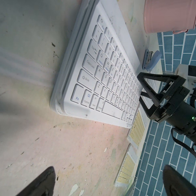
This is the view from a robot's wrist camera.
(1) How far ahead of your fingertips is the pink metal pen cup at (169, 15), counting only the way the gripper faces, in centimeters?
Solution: 25.1
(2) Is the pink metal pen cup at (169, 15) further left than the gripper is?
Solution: No.
